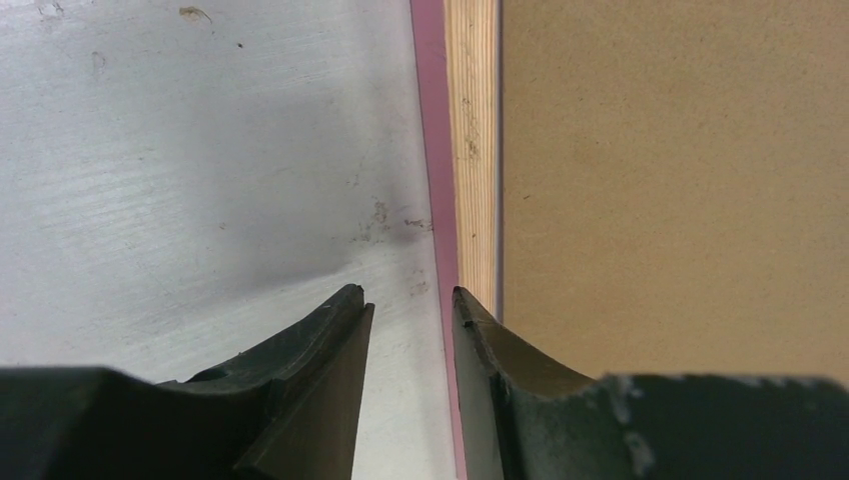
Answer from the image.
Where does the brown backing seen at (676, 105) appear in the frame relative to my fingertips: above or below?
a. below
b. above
b. above
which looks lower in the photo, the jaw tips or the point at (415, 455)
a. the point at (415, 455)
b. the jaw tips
a. the point at (415, 455)
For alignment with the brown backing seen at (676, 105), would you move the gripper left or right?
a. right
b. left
a. right
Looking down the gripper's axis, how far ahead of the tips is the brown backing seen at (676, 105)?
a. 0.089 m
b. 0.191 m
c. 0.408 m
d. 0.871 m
a. 0.089 m
